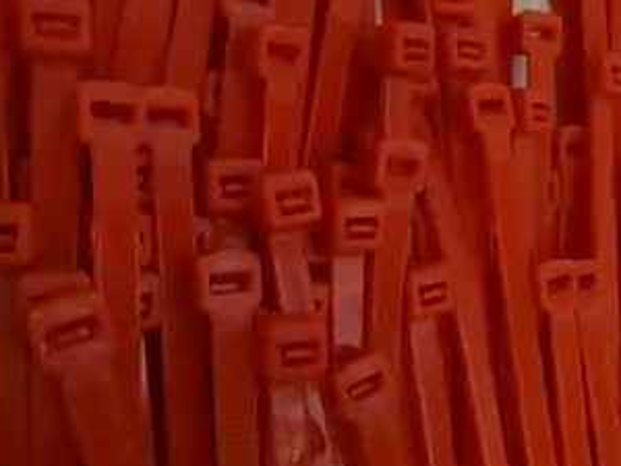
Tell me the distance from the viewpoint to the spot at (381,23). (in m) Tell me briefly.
The distance from the camera to the spot at (381,23) is 0.145m.
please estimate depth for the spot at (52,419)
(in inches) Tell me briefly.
From where the picture was taken, the spot at (52,419) is about 4.2in away.
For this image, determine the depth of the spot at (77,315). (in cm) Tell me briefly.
The spot at (77,315) sits 10.1cm from the camera.
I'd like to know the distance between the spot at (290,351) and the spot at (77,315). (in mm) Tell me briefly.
Taking depth into account, the spot at (290,351) and the spot at (77,315) are 30mm apart.
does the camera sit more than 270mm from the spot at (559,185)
No.
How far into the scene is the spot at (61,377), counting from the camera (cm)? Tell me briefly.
The camera sees the spot at (61,377) at a depth of 10.2cm.
